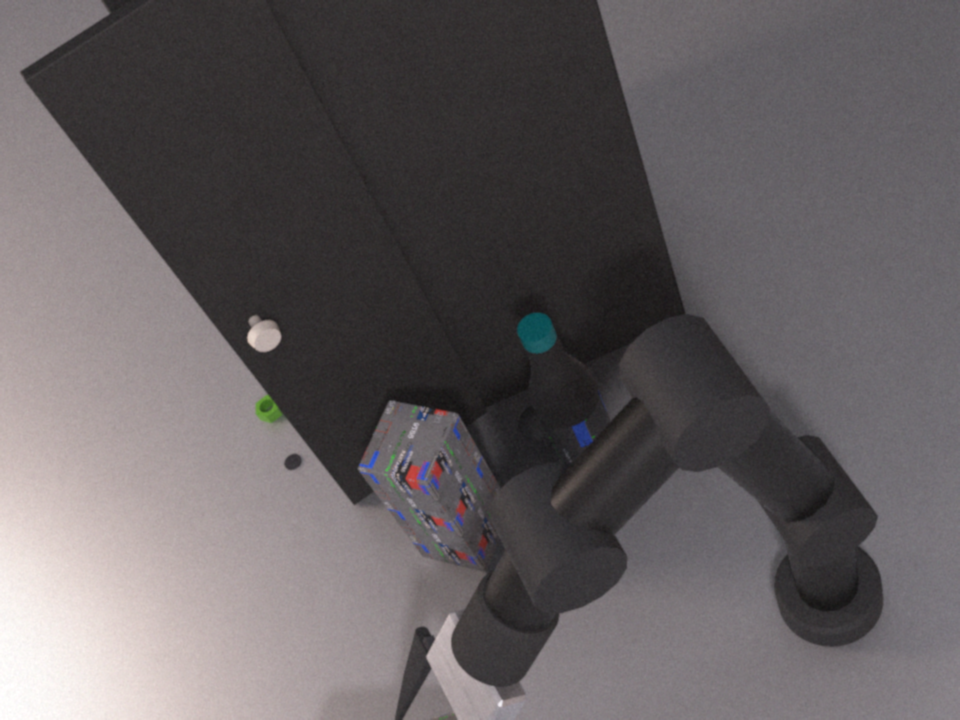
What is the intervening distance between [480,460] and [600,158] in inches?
11.57

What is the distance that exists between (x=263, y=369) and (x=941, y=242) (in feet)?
2.242

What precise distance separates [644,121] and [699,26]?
0.518 feet

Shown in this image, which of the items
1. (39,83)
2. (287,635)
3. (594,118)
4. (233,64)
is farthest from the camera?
(287,635)

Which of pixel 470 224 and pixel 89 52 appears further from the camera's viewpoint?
pixel 470 224

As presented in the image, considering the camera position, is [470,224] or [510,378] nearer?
[470,224]

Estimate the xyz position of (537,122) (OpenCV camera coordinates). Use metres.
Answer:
(0.048, -0.197, 1.101)

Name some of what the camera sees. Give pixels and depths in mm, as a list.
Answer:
- nut [269,414]: 1434 mm
- bottle [561,390]: 1159 mm

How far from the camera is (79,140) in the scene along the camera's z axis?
0.923m

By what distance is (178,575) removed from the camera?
1367 mm

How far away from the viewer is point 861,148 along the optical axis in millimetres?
1420

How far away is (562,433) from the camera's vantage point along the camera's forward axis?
1202 millimetres

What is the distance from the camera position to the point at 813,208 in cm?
139.4

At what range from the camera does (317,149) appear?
1.036m

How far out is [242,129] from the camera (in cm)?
98.8

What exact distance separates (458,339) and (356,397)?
115 mm

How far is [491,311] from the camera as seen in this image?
126.2 centimetres

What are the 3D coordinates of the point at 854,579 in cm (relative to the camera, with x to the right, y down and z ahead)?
(30.8, 18.1, 109.0)
